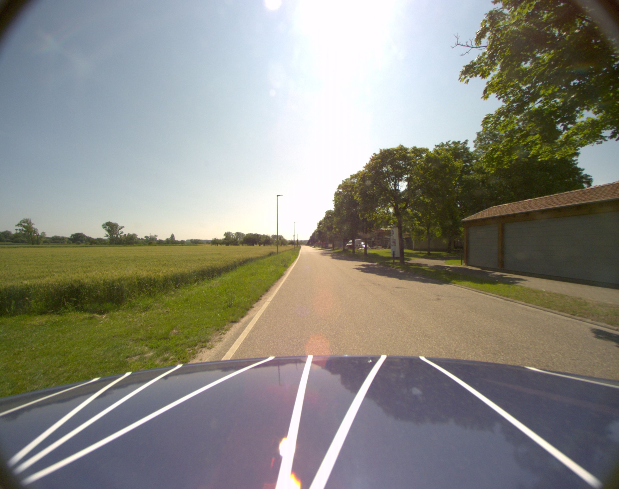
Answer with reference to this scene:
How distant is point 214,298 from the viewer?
21.0ft

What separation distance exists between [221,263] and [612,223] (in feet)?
54.6

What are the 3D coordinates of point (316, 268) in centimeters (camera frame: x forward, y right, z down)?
(1458, 39, 144)

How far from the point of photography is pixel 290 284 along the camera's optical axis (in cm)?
934

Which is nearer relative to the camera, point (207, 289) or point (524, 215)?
point (207, 289)

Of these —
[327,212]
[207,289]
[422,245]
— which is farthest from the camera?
[422,245]

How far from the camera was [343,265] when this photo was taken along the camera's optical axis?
16375 millimetres

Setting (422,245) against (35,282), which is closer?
(35,282)

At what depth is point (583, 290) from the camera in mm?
7768

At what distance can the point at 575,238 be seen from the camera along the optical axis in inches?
353

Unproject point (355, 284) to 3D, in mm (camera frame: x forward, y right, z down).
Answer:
(8701, 1782, 1523)

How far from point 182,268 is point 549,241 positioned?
54.8 feet

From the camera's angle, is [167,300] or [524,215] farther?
[524,215]

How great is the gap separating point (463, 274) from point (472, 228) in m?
4.49

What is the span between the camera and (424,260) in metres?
21.4

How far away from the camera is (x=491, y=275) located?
1137 centimetres

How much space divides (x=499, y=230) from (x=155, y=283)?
16571mm

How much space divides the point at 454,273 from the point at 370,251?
28.7 meters

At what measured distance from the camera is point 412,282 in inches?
376

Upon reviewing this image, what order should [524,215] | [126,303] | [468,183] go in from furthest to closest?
1. [468,183]
2. [524,215]
3. [126,303]

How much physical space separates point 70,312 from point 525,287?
1472 cm

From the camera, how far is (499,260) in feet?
40.6

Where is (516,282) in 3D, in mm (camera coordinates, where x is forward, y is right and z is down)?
(9449, 8955, 1558)
